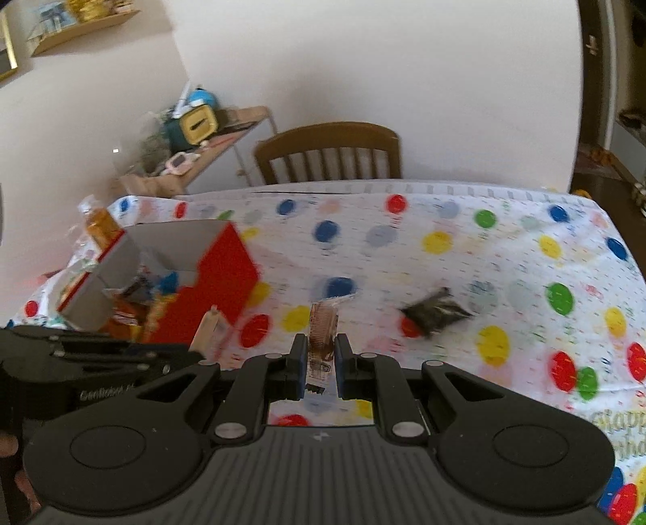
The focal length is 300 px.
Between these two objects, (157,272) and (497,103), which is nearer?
(157,272)

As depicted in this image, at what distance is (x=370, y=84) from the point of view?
0.94 metres

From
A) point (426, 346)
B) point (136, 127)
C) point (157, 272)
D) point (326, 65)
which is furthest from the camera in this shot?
point (326, 65)

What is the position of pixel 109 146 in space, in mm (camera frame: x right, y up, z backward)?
(-658, 387, -719)

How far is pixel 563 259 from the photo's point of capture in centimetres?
32.3

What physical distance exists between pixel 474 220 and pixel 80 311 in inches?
25.96

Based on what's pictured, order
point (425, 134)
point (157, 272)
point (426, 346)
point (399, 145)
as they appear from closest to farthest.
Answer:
point (426, 346)
point (157, 272)
point (399, 145)
point (425, 134)

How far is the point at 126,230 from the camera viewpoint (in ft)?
1.57

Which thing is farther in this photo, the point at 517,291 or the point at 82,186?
the point at 82,186

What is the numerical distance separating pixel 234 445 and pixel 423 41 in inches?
44.95

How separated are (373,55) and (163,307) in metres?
1.03

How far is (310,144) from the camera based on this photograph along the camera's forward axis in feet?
2.75

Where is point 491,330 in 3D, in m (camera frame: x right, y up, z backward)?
(0.190, -0.067, -0.290)

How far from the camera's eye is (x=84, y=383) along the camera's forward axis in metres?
0.10

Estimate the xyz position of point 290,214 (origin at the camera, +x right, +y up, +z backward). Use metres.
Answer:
(-0.054, 0.101, -0.546)

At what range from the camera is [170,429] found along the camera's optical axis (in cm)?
5.2

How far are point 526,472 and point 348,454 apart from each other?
3.5 cm

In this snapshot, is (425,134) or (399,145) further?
(425,134)

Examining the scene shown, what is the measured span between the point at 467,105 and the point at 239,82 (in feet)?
2.99

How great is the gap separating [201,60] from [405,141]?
941 mm

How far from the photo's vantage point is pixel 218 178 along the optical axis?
89.3cm

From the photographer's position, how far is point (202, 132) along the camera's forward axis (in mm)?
1004

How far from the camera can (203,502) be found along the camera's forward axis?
0.115ft
